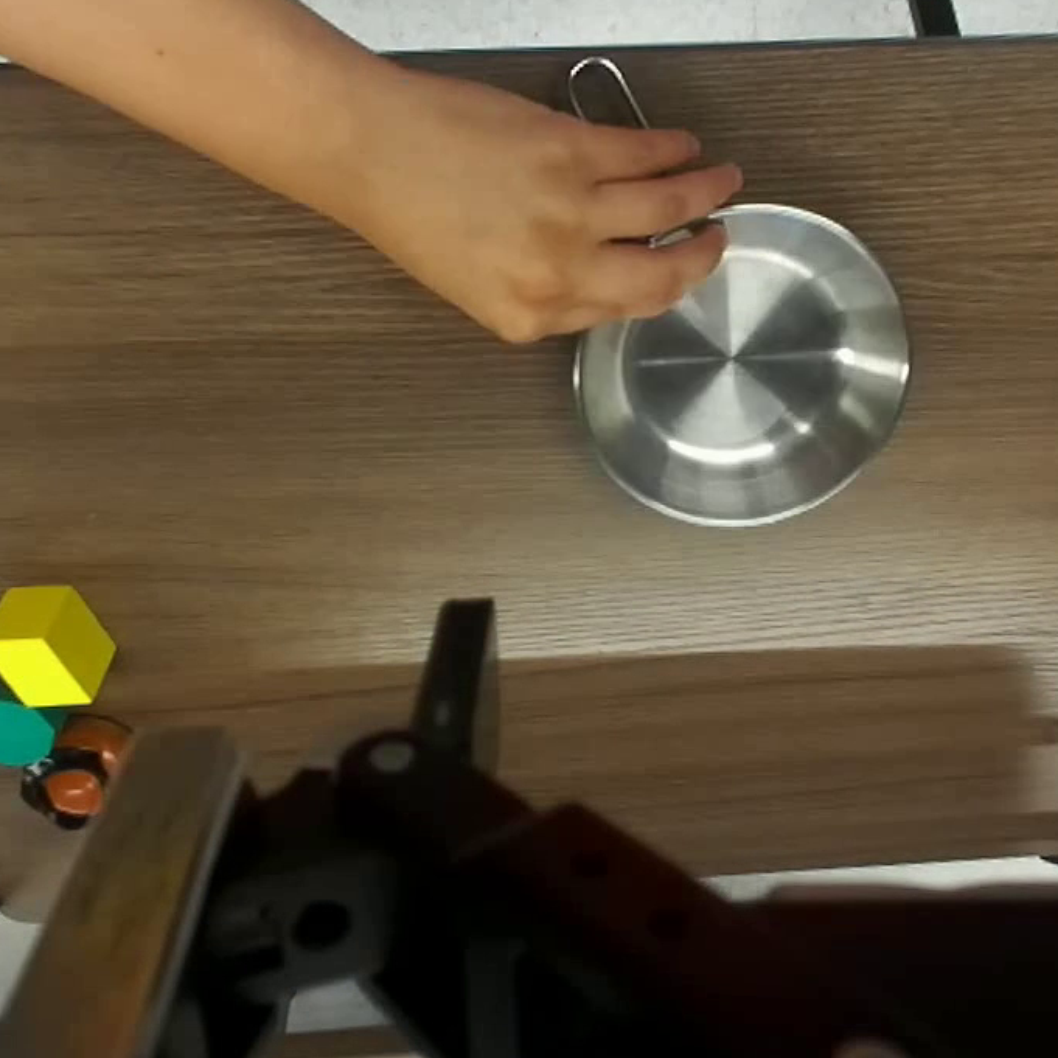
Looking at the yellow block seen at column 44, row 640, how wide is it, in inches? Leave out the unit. 2.4
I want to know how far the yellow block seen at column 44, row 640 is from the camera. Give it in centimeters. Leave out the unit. 48.1
